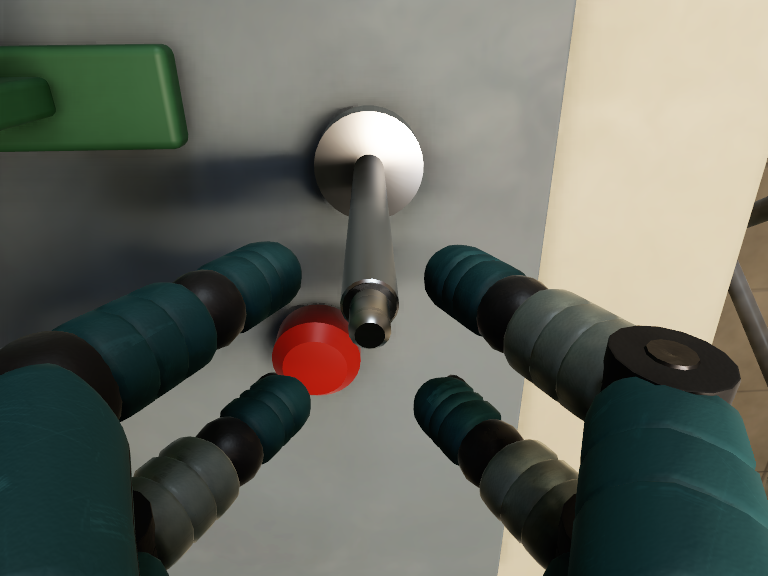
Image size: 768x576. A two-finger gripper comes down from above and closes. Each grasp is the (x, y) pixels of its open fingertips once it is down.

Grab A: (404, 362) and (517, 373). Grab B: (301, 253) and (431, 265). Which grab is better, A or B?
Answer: B

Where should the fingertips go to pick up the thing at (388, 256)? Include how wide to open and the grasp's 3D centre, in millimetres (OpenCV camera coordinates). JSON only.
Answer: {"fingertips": [[293, 263], [438, 262]], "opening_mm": 34, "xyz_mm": [-4, -6, 120]}

